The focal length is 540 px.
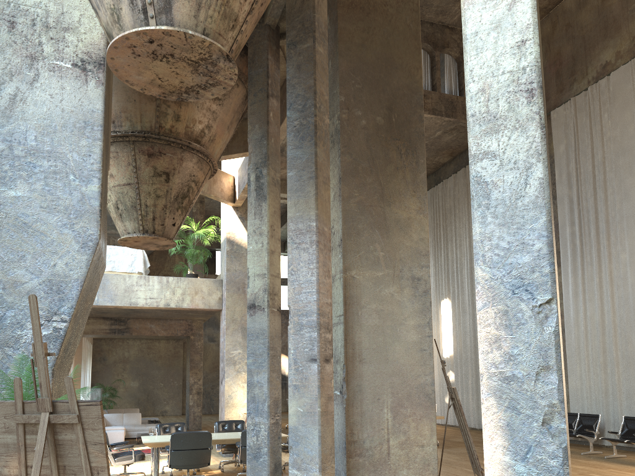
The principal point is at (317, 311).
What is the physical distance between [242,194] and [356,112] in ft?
19.9

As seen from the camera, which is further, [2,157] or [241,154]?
[241,154]

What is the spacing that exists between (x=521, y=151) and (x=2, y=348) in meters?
4.25

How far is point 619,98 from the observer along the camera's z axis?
40.9 feet

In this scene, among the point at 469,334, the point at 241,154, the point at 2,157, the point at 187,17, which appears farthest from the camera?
the point at 469,334

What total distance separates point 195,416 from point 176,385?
9215mm

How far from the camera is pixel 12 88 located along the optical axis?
482 centimetres

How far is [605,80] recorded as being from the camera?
12.9 m

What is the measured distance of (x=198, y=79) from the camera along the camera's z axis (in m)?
3.68

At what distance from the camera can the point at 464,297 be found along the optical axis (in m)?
18.0

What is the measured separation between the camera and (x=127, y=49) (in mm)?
3339

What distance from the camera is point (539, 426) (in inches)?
87.3

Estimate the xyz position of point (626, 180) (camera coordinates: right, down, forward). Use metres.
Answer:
(6.94, -2.95, 12.23)

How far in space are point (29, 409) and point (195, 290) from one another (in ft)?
31.6

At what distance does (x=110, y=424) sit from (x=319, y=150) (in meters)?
13.9

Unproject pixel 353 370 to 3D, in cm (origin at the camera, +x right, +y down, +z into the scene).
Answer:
(38, 62, 579)

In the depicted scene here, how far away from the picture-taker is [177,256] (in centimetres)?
2846

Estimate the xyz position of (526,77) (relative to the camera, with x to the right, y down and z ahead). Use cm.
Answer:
(92, -103, 239)

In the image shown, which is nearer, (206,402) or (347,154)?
(347,154)

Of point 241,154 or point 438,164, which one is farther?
point 438,164

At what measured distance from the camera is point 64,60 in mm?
5000

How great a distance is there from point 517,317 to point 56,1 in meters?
5.15

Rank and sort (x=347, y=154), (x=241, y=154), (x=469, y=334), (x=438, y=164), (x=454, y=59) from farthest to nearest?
(x=438, y=164) → (x=469, y=334) → (x=454, y=59) → (x=241, y=154) → (x=347, y=154)
